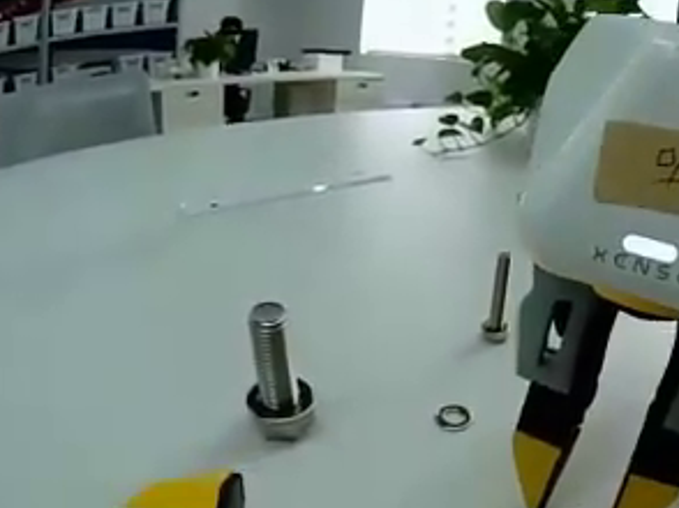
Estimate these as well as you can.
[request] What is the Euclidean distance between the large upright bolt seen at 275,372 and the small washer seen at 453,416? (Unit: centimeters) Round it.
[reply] 10
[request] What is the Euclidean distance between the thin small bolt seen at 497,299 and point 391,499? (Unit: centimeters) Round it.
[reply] 15
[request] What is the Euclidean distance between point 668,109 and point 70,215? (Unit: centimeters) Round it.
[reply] 64
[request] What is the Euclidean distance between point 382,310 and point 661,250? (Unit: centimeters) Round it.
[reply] 29
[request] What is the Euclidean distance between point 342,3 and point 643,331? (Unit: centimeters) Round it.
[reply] 520
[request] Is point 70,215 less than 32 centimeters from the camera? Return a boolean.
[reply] false
